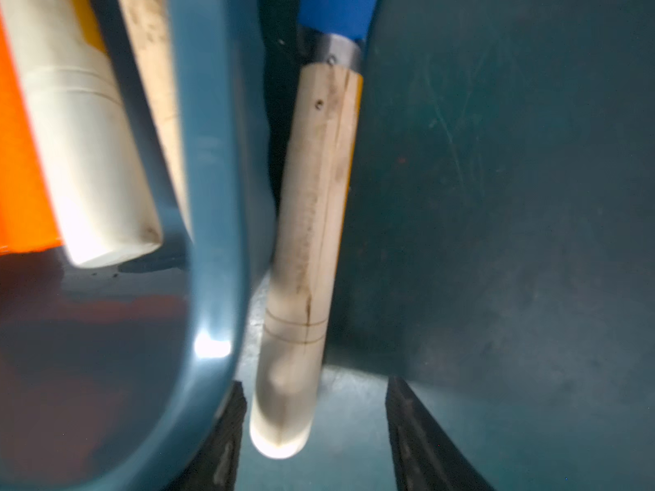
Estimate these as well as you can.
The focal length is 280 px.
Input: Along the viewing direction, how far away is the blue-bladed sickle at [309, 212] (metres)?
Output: Its depth is about 0.088 metres.
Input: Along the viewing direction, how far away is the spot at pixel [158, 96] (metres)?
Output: Its depth is about 0.081 metres.
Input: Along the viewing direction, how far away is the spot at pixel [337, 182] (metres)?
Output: Its depth is about 0.090 metres.
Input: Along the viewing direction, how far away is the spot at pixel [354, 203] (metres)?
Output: Its depth is about 0.111 metres.
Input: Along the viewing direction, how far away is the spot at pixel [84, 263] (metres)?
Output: Its depth is about 0.075 metres.
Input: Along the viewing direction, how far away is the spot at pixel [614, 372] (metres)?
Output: Its depth is about 0.113 metres.
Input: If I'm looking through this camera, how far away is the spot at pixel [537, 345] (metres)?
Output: Roughly 0.114 metres from the viewpoint.
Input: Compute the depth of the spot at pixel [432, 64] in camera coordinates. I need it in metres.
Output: 0.102 metres, roughly.
